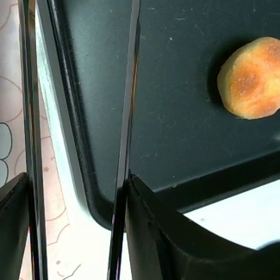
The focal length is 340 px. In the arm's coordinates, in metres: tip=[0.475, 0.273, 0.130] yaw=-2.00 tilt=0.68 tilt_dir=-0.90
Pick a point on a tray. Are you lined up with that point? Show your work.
Tray: at (186, 34)
Where the gripper would land if it went straight down: (32, 124)
Error right in the picture ≈ 0.122 m
Error up in the picture ≈ 0.065 m
Picture right, in the arm's axes = (cos(yaw), sin(yaw)) = (cos(-2.00), sin(-2.00)) = (-0.416, -0.909)
Picture up, in the arm's axes = (-sin(yaw), cos(yaw)) = (0.909, -0.416)
Move = error right · picture right + error up · picture up = 0.122 · (-0.416, -0.909) + 0.065 · (0.909, -0.416) = (0.008, -0.138) m
New position = tip + move = (0.475, 0.273) + (0.008, -0.138) = (0.483, 0.135) m
Distance to move = √(0.008² + (-0.138)²) = 0.138 m
Lined up (within 0.02 m)? 0.138 ≥ 0.02, so no
